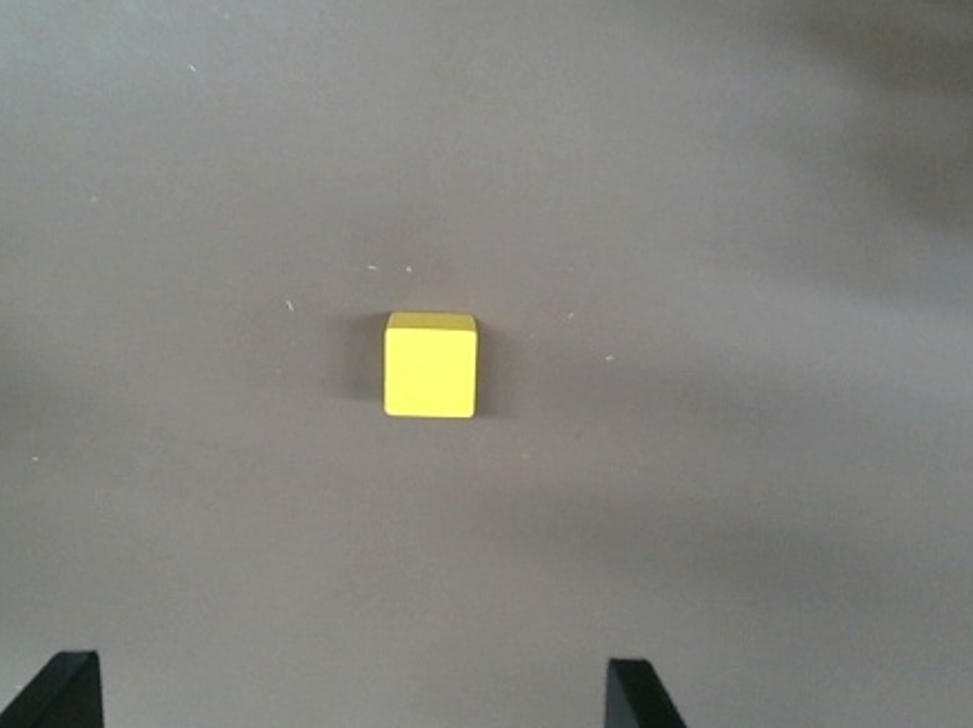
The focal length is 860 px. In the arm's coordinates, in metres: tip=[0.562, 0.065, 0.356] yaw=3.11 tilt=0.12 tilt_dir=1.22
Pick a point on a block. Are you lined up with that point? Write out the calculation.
Block: at (432, 367)
Where the gripper would land: (413, 349)
Error right in the image ≈ 0.010 m
Error up in the image ≈ -0.011 m
Image right, in the arm's axes = (cos(yaw), sin(yaw)) = (cos(3.11), sin(3.11)) = (-1.000, 0.032)
Image up, in the arm's axes = (-sin(yaw), cos(yaw)) = (-0.032, -1.000)
Move = error right * image right + error up * image up = 0.010 * (-1.000, 0.032) + (-0.011) * (-0.032, -1.000) = (-0.010, 0.011) m
Target = tip + move = (0.562, 0.065) + (-0.010, 0.011) = (0.552, 0.076) m
Distance to move = sqrt((-0.010)^2 + 0.011^2) = 0.015 m
Lined up (within 0.02 m)? 0.015 < 0.02, so yes
